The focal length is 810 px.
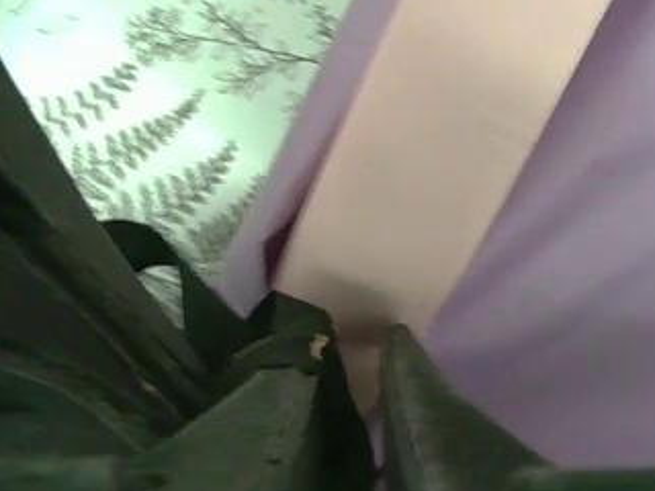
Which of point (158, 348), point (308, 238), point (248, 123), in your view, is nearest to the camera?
point (158, 348)

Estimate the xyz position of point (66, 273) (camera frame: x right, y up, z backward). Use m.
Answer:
(-0.028, -0.003, -0.088)

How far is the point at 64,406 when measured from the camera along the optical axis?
9.2 centimetres

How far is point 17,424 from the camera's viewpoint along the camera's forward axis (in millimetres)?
94

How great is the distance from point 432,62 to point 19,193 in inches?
2.66

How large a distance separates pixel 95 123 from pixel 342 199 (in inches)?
4.56

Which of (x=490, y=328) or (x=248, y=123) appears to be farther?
(x=248, y=123)

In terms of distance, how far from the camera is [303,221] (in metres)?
0.14

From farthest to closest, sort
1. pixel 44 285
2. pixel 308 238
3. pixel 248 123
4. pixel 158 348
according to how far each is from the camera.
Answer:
pixel 248 123 → pixel 308 238 → pixel 158 348 → pixel 44 285

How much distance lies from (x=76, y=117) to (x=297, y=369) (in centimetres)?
14.1

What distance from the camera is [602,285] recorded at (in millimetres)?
155

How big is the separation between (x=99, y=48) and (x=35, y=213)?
0.530 ft

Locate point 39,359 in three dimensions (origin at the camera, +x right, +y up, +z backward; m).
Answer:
(-0.029, -0.012, -0.083)

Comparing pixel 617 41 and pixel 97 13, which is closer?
pixel 617 41

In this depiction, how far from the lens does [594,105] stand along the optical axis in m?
0.15

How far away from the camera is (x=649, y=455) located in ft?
0.49

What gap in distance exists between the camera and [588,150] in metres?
0.15

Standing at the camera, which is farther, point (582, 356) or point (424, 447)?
point (582, 356)

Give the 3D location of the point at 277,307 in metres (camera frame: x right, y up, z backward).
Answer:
(-0.009, -0.011, -0.142)

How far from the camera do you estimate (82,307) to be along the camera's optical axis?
0.296 ft

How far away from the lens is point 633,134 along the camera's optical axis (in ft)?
0.50
